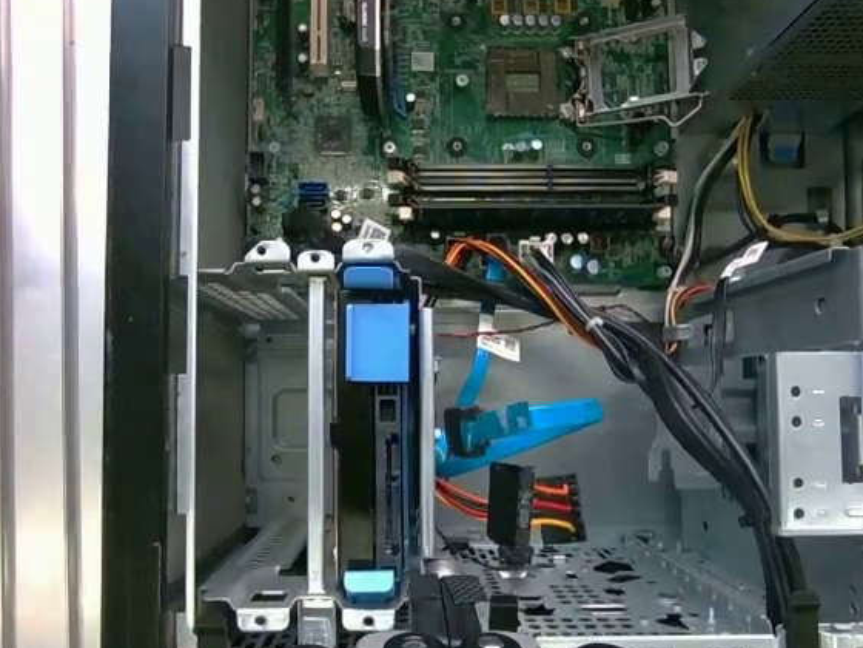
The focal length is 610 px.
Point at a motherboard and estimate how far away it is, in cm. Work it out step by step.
Location: (424, 118)
Opposite edges: (252, 133), (671, 139)
Apparent span = √((671 - 252)² + (139 - 133)²) = 419 px
True span ≈ 24.1 cm
Depth = focal length · true span / apparent span = 610 · 24.1 / 419 = 35.1 cm
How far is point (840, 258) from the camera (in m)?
0.217
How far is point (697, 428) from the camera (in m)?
0.241
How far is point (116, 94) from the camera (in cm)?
19.3
